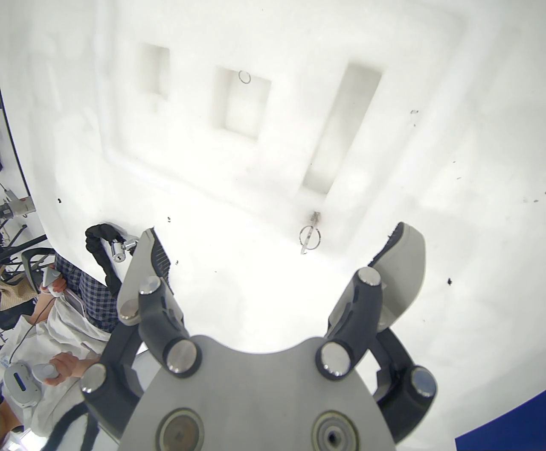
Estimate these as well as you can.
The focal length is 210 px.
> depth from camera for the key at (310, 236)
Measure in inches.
6.9 inches, roughly.
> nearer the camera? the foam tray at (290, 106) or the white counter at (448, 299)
The foam tray is in front.
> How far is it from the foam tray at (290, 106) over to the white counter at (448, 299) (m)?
My estimate is 0.234 metres.
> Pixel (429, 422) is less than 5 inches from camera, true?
nope
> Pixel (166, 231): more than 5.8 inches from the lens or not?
yep
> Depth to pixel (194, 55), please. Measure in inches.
Pixel (194, 55) sits about 6.1 inches away.
